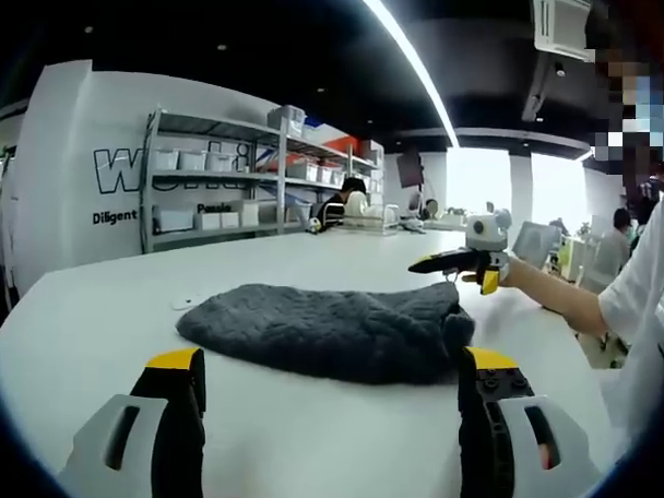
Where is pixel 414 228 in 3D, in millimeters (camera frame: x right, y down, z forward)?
(618, -152, 1658)

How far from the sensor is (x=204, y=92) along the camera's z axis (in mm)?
2076

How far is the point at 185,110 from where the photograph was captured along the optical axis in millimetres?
1947

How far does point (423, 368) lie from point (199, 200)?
9.201ft

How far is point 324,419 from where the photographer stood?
0.139 meters

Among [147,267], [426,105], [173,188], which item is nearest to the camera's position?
[147,267]

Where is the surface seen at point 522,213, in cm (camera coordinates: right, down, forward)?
(504.6, -95.3, 452.8)

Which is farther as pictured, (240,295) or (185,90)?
(185,90)

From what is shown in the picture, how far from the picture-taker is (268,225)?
2573 mm

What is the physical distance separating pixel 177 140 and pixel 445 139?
6.001 m

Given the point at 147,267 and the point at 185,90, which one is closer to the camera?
the point at 147,267

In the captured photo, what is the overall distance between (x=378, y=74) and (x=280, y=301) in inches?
135.68

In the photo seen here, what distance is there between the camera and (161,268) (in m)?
0.519

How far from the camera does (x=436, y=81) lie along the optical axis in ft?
8.619

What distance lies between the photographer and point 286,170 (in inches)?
125.72

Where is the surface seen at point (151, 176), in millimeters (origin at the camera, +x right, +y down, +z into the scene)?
(-1447, -587, 1368)

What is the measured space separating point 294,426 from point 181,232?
2.228m

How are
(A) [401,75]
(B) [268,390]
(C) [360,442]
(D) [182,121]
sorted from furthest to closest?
(A) [401,75] → (D) [182,121] → (B) [268,390] → (C) [360,442]

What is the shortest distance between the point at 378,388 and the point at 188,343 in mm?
214

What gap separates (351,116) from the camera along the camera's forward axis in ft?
12.987

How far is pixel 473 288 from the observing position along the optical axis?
42.2 cm

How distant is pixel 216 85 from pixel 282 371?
3.339 m

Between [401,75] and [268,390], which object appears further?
[401,75]
